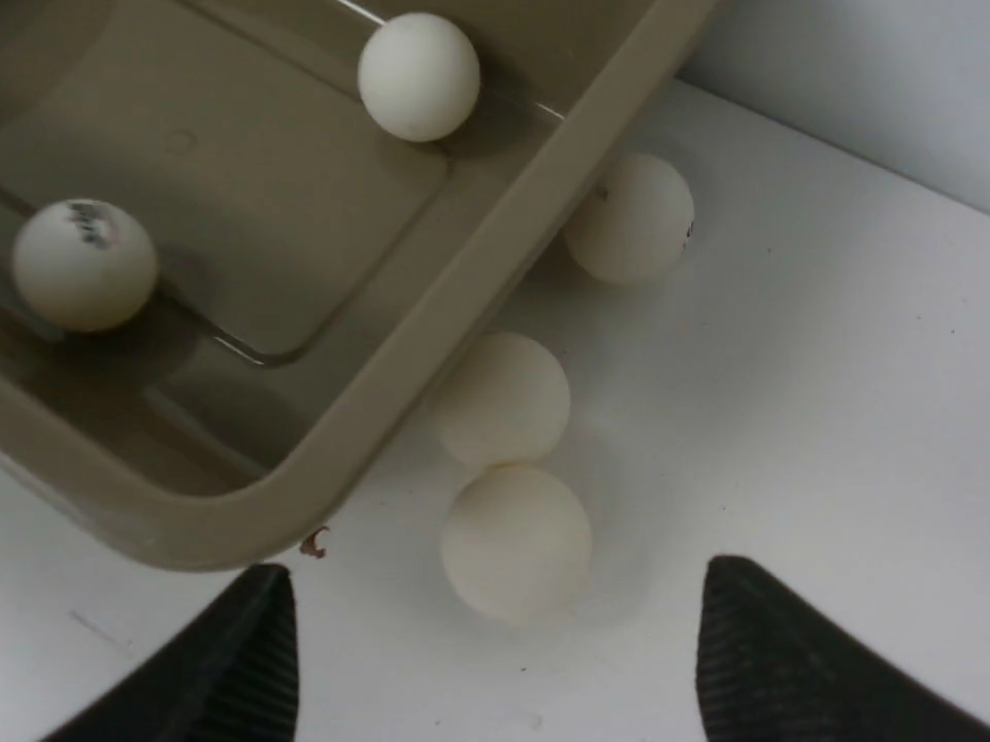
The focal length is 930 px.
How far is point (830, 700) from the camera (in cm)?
8.3
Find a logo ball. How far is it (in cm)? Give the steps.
Pixel: (84, 265)
Edges: (39, 211), (129, 318)
Size in pixels = √((129 - 39)² + (318 - 211)²) = 140 px
Physical size ≈ 4.0 cm
Distance from the camera = focal length × physical size / size in pixels = 930 × 4.0 / 140 = 26.6 cm
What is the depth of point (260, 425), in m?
0.288
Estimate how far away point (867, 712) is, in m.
0.080
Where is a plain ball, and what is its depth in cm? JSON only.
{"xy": [417, 74], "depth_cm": 30.4}
